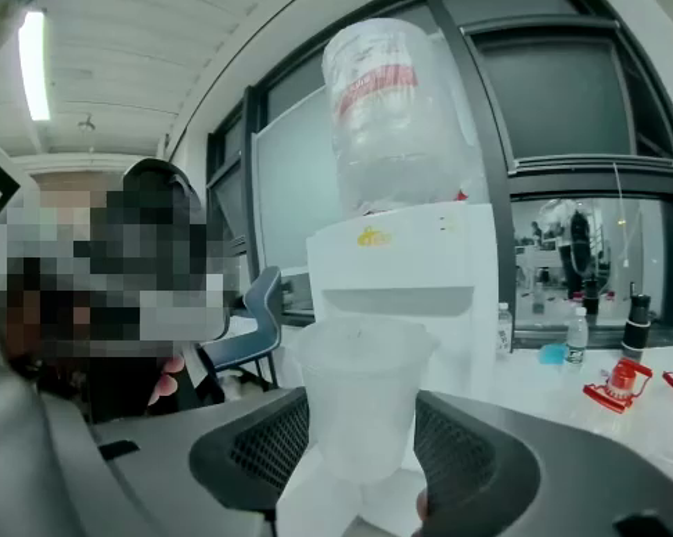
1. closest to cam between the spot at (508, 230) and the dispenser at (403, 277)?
That would be the dispenser at (403, 277).
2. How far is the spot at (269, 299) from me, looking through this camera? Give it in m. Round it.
0.97 m or so.
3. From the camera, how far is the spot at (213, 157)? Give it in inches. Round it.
The camera is 92 in from the spot at (213, 157).
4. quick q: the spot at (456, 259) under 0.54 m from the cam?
yes
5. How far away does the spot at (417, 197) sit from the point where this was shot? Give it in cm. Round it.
Close to 34 cm.
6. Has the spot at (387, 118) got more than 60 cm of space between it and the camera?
no
